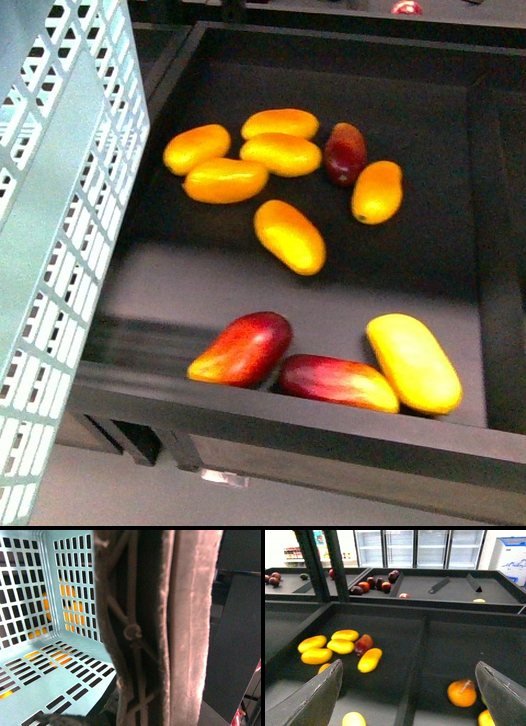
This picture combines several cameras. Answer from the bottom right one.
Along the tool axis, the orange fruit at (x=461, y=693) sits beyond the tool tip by 9 inches.
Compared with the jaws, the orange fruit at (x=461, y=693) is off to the right.
